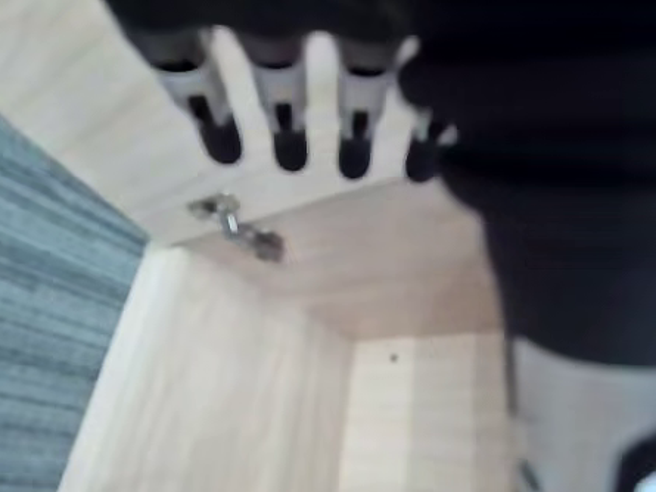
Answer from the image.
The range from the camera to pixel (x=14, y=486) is 404 millimeters.
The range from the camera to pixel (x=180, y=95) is 124 millimeters.
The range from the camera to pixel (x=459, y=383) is 594 millimeters.
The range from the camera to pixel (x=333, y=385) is 658 millimeters.
